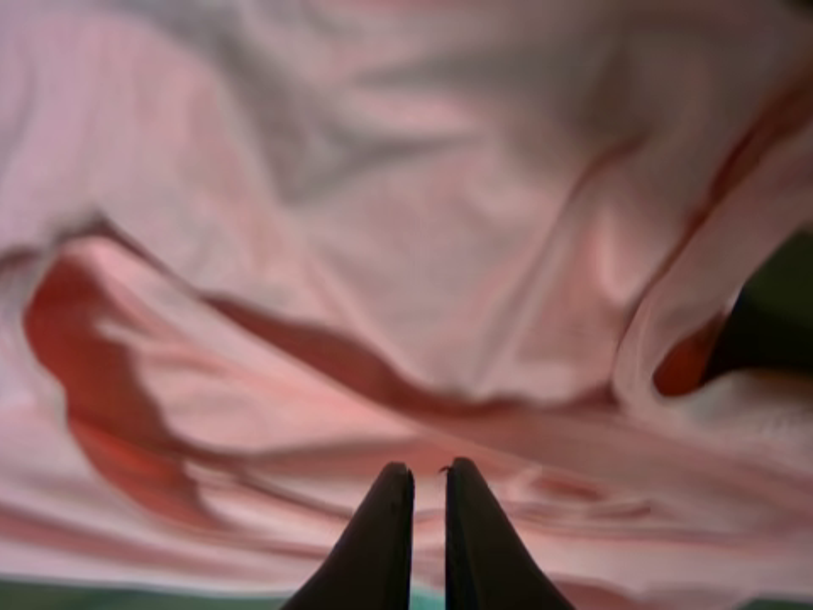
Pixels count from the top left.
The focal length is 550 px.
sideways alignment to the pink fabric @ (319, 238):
Left 4 cm
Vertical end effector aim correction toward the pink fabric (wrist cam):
Up
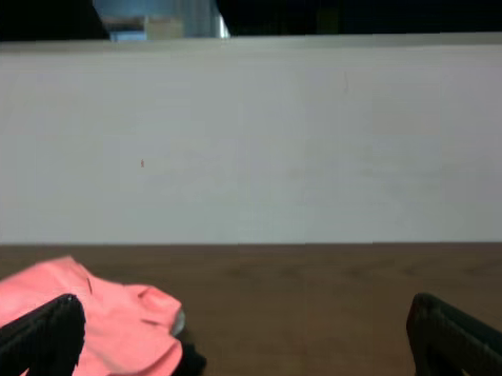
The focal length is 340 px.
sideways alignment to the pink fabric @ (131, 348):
Left 9 cm
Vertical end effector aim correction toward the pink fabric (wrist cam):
Down
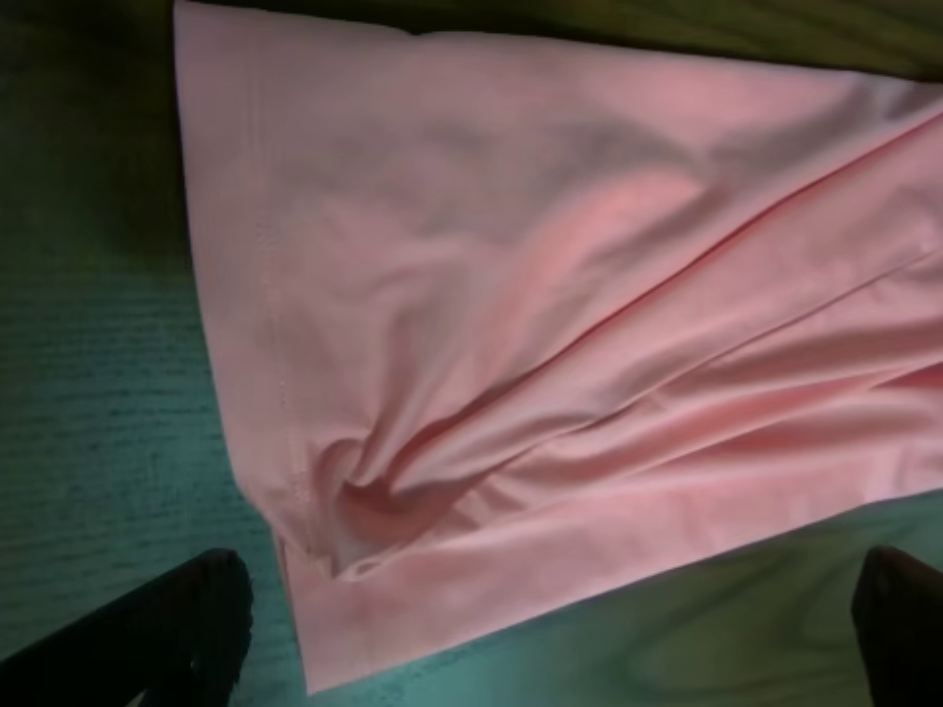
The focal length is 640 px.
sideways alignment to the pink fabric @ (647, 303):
Right 4 cm
